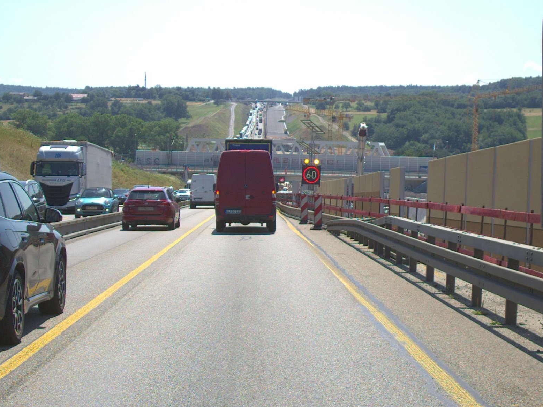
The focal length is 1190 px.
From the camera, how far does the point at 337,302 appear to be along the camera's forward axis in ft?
51.4

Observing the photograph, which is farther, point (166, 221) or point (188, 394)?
point (166, 221)

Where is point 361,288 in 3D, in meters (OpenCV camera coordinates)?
(1.34, 1.26, 17.72)

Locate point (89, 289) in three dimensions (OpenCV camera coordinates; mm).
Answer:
(-2595, 1222, 17084)

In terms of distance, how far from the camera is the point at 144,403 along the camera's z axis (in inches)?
328

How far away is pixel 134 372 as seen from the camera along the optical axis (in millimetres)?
9621

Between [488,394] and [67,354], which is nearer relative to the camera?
[488,394]

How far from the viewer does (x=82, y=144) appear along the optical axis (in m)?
68.1

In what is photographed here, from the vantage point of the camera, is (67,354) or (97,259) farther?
(97,259)

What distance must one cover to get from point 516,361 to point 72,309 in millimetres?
5931

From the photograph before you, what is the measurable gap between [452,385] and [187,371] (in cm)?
211

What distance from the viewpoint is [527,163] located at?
35352 millimetres

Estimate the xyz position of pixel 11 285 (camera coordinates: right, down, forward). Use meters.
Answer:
(-2.27, 0.71, 10.47)

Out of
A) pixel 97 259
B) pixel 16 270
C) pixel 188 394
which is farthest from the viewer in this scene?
pixel 97 259

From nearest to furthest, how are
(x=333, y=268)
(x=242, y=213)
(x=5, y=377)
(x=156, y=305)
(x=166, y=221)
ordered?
1. (x=5, y=377)
2. (x=156, y=305)
3. (x=333, y=268)
4. (x=242, y=213)
5. (x=166, y=221)

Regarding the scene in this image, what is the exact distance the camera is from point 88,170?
217ft

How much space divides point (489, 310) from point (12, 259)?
6839 mm

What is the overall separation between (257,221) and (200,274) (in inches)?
731

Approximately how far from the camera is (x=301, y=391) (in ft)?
28.9

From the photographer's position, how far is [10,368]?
9.70 metres

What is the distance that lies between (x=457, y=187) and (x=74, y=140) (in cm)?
2758

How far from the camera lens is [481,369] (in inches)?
395

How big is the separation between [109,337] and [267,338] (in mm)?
1561
